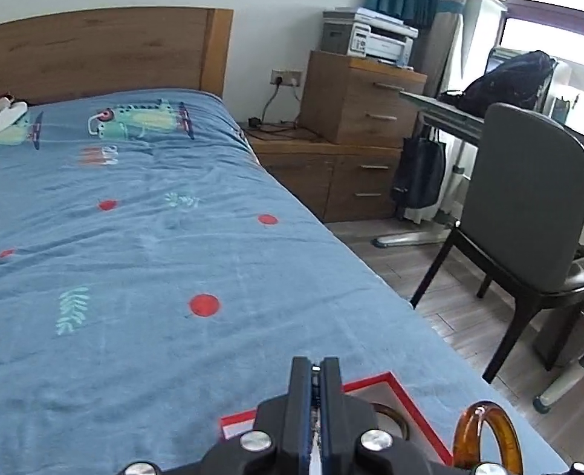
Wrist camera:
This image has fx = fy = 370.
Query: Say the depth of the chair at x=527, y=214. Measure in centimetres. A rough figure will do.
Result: Approx. 85cm
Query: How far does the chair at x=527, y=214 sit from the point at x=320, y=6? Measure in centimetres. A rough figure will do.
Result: Approx. 151cm
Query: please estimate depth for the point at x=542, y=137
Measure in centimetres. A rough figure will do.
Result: Approx. 75cm
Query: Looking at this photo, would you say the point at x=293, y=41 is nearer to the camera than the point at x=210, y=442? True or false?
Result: False
